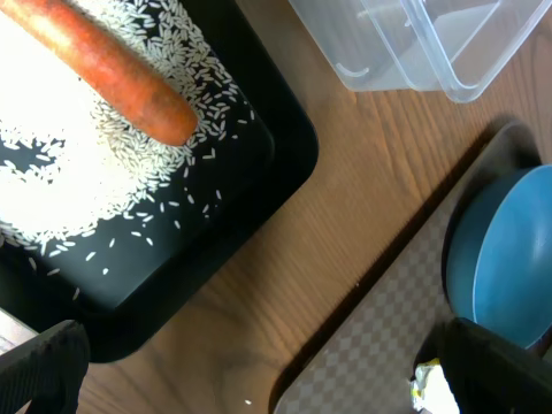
Q: If the gripper must move toward the carrot, should it shift left or right in the camera image?
A: left
Q: If I pad the canvas so the carrot ends up centred, which side needs the extra padding, right or left?
A: left
